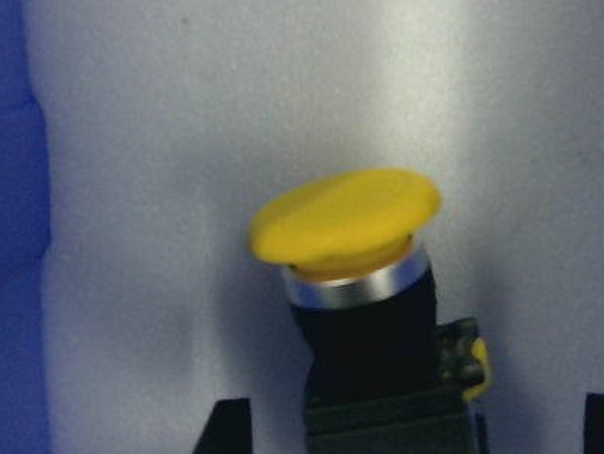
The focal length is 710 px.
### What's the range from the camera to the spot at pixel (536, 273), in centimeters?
16.1 centimeters

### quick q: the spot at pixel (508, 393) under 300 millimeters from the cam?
yes

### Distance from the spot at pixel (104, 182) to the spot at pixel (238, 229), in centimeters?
3.2 centimeters

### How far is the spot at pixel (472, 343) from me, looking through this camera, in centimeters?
14.8 centimeters

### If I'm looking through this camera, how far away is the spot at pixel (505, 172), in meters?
0.156 meters

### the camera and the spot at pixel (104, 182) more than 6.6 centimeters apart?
yes

